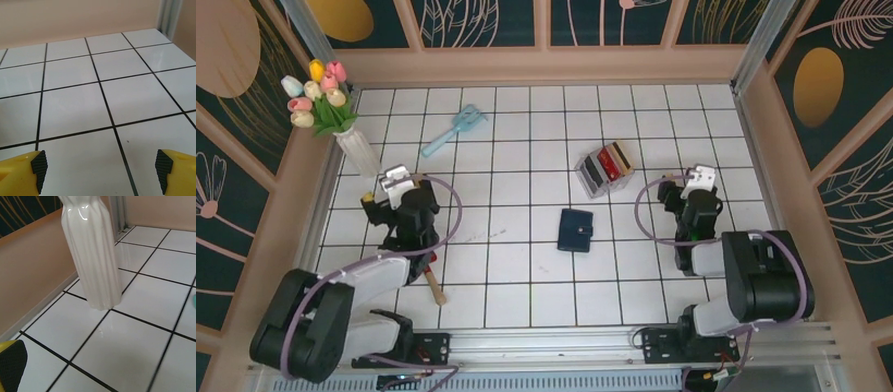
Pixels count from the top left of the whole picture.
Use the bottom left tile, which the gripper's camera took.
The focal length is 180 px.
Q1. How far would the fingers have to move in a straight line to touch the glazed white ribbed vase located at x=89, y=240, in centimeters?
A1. 14.5 cm

